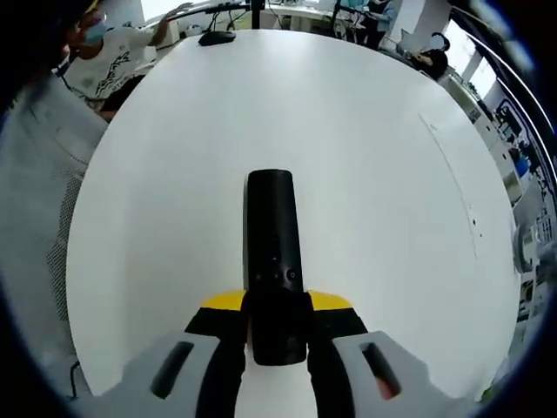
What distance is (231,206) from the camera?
150 millimetres

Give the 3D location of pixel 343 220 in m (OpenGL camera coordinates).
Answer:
(0.058, -0.010, -0.152)

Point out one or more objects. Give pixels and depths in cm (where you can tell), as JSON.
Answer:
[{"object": "black remote control", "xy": [271, 252], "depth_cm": 12.8}, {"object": "white worktop", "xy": [365, 157], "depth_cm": 18.2}, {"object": "white printed shirt", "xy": [109, 65]}, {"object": "desk", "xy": [392, 174], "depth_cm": 17.7}]

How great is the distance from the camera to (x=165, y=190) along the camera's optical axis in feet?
0.497

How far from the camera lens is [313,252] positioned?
0.460 ft

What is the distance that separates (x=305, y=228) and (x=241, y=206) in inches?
2.17

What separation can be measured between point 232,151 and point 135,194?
11.3 cm

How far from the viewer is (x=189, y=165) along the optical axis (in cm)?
16.3

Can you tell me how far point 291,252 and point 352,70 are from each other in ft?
1.269

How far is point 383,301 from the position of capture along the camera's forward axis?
0.413 ft

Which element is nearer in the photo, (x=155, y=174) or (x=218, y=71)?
(x=155, y=174)

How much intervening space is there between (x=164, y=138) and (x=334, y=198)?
200mm

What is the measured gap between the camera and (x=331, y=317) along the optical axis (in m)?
0.075

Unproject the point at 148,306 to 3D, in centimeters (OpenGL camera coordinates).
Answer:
(-10.9, -8.2, -11.1)

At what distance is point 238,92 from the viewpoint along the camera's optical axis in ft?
0.700

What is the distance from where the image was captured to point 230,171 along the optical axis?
16.2 centimetres

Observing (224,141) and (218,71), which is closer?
(224,141)

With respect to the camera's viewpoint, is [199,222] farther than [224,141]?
No
